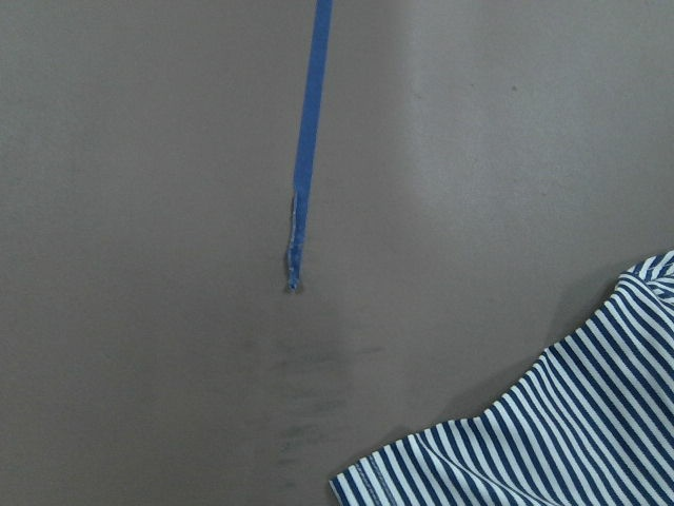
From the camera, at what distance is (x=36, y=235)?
0.822 feet

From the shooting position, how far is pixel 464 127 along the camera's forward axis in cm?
28.8

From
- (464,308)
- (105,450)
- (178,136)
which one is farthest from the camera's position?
(178,136)

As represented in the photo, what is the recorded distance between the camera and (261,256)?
25.5 centimetres

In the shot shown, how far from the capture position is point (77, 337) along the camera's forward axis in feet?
0.774

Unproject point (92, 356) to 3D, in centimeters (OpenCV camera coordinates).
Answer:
(-11.7, 4.9, 23.3)

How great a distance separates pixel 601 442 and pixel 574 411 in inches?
0.71

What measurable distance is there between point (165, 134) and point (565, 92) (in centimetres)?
24.0

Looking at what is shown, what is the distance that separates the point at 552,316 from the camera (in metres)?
0.255

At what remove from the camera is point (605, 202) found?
27.8 centimetres

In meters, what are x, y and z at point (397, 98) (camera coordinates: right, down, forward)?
(0.036, -0.093, 0.291)

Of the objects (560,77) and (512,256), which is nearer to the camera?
(512,256)

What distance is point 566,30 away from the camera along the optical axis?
1.036ft

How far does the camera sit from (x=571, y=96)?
299mm

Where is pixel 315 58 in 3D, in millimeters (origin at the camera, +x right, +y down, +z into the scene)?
(-13, -119, 296)

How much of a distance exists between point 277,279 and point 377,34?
0.169 meters

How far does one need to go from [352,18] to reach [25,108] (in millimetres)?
199

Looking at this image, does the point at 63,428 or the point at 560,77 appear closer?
the point at 63,428

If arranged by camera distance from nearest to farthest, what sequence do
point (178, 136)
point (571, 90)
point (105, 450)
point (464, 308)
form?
point (105, 450) < point (464, 308) < point (178, 136) < point (571, 90)

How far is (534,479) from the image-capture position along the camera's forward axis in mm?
228

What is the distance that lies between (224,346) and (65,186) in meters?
0.123

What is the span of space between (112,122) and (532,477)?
28.5cm
